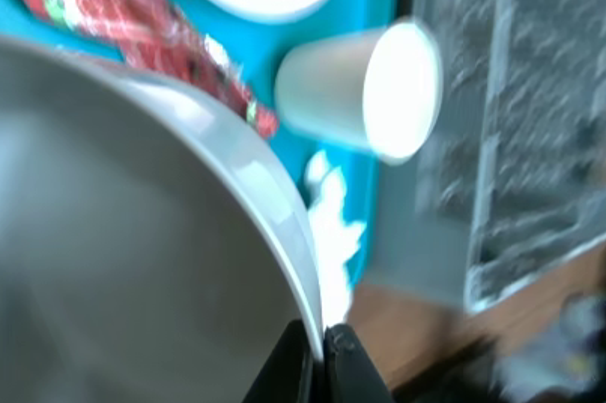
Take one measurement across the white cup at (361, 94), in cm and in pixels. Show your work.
Real size ~ 6.9 cm
Edges: (347, 35), (376, 154)
Size in pixels = sqrt((376 - 347)**2 + (154 - 35)**2) = 122 px
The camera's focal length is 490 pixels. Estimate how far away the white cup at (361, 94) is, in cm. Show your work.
Depth = focal length * real size / size in pixels = 490 * 6.9 / 122 = 27.7 cm
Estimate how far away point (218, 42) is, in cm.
28.4
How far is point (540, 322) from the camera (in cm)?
80.0
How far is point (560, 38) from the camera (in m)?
0.591
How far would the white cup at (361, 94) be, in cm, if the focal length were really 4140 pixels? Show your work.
Depth = focal length * real size / size in pixels = 4140 * 6.9 / 122 = 234.1 cm
